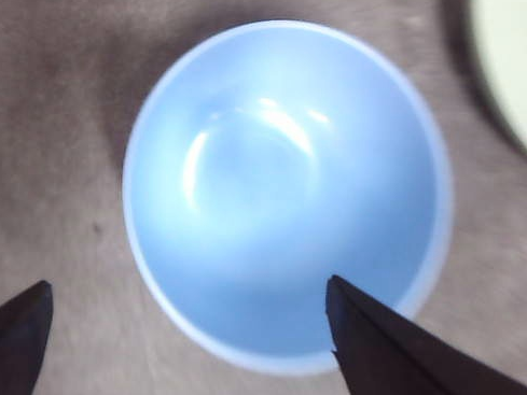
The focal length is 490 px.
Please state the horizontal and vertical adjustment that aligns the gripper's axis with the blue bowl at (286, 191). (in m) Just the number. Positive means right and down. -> [0.046, 0.022]
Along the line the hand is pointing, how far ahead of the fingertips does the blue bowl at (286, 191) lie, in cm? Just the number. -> 12.2
